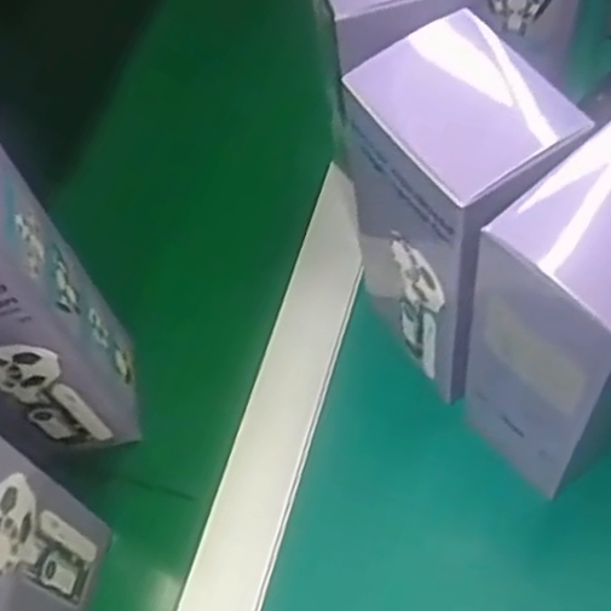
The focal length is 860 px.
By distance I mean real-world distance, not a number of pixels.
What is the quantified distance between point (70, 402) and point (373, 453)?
0.165 metres

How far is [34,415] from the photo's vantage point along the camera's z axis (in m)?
0.443

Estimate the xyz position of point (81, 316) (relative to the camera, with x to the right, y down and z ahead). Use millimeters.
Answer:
(-109, 5, 431)

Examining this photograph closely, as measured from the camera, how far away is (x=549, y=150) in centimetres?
30.8

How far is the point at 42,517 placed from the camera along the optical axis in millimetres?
398

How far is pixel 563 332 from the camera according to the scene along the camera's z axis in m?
0.303

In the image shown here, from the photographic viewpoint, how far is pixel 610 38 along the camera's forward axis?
58.6 centimetres

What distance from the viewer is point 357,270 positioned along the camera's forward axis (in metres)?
0.485

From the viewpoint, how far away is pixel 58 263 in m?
0.406

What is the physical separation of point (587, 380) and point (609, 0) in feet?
1.143

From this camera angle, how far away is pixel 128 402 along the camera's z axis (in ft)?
1.580

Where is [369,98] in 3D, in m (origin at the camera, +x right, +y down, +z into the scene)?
(0.025, -0.081, 0.334)

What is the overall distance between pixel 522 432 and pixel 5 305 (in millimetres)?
235

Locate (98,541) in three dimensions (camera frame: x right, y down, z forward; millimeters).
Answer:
(-104, 120, 449)

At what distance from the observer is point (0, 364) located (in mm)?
396

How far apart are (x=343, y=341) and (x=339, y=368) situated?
15 mm
